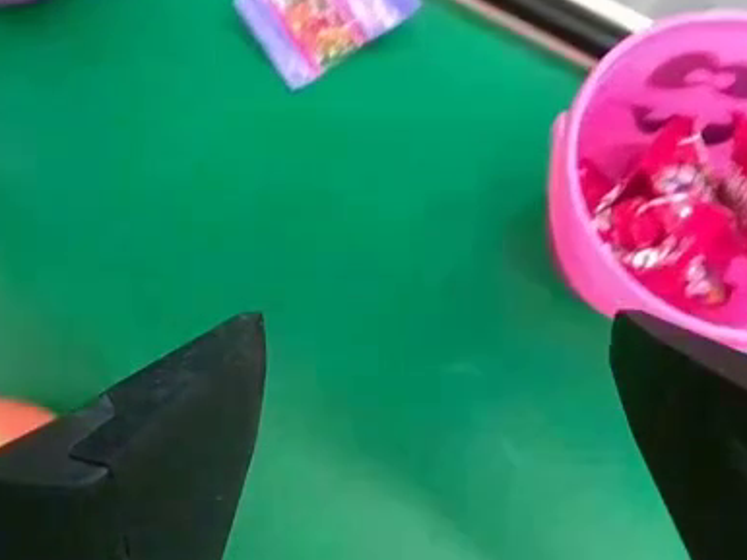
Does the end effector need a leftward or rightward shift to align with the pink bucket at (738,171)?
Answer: right
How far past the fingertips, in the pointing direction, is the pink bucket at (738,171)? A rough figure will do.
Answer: about 222 mm
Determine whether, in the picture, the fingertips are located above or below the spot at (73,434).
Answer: above
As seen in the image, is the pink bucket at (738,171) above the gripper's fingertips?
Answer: yes
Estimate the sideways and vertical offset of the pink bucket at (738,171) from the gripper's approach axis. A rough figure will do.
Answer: right 171 mm, down 30 mm
